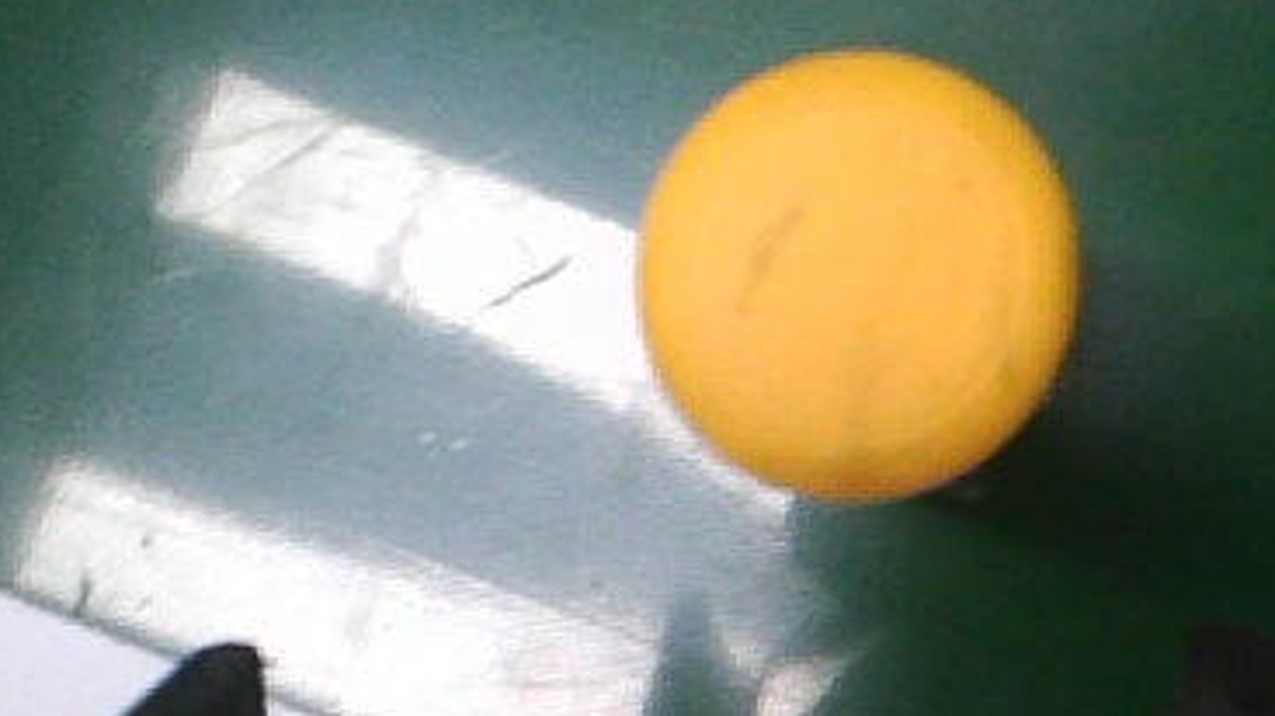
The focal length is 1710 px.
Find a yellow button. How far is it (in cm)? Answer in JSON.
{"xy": [856, 269], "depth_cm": 14.9}
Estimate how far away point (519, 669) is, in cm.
21.8
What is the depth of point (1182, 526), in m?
0.207
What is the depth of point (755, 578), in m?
0.214
